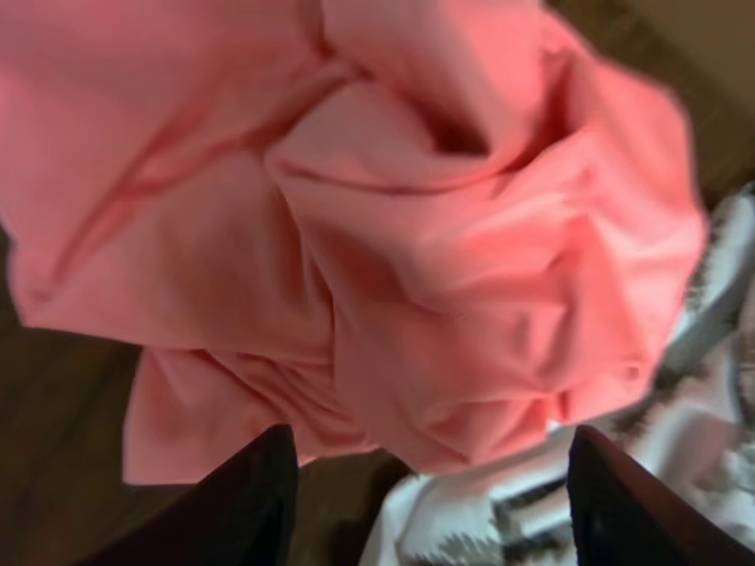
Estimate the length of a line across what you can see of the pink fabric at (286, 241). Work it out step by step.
Physical size ≈ 20.0 cm
Edge pixels: (13, 241), (702, 241)
Apparent size = 702 - 13 = 689 px
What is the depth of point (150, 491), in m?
0.15
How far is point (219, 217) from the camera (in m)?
0.15
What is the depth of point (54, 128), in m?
0.15
